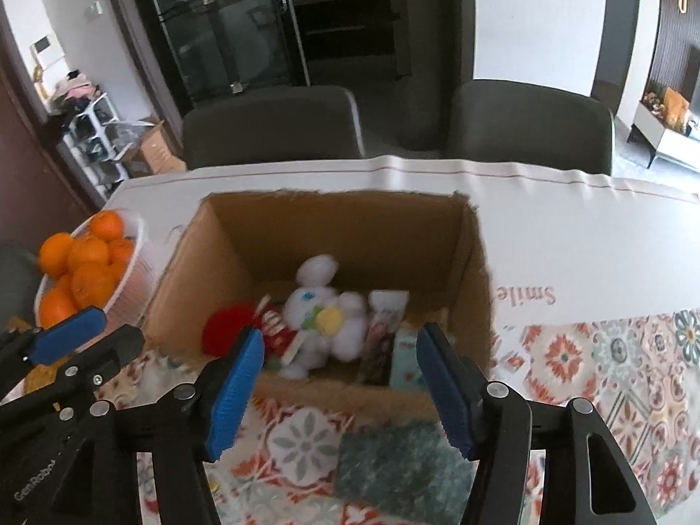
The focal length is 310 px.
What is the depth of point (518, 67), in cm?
95.9
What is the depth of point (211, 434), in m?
0.06
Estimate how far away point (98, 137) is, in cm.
126.6
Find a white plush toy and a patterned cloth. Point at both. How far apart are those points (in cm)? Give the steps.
White plush toy: at (329, 321), depth ≈ 27.3 cm
Patterned cloth: at (284, 474), depth ≈ 24.3 cm
Difference across the image ≈ 16.2 cm
Depth difference = 27.3 - 24.3 = 3.0 cm
Distance = sqrt(difference across the image^2 + depth difference^2) = sqrt(16.2^2 + 3.0^2) = 16.5 cm
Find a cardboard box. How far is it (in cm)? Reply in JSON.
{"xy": [246, 244], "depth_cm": 31.8}
